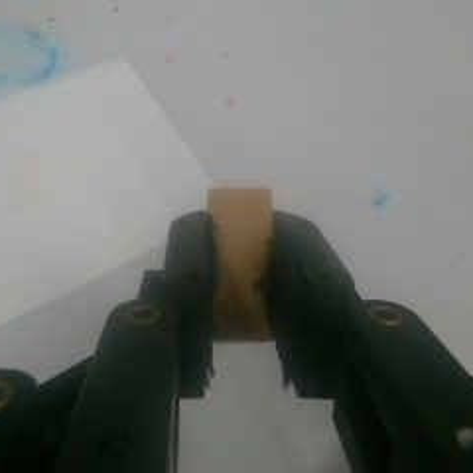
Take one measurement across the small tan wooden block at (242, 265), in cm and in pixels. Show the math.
Physical span ≈ 3.7 cm
Edges: (238, 190), (247, 340)
Span in pixels = sqrt((247 - 238)^2 + (340 - 190)^2) = 150 px
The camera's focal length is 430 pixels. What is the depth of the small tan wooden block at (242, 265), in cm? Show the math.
Depth = focal length * physical span / span in pixels = 430 * 3.7 / 150 = 10.6 cm
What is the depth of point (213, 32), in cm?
25.7
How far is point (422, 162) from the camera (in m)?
0.235
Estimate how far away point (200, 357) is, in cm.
8.0
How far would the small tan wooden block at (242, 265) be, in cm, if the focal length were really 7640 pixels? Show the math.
Depth = focal length * physical span / span in pixels = 7640 * 3.7 / 150 = 188.5 cm
